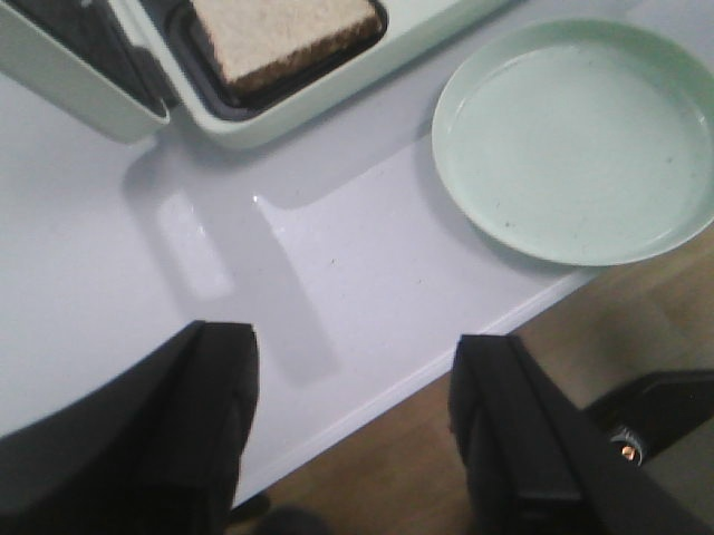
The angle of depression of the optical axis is 70°.
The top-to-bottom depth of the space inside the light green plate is 0.5 inches.
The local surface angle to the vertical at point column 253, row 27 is 87°.
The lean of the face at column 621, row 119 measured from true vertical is 88°.
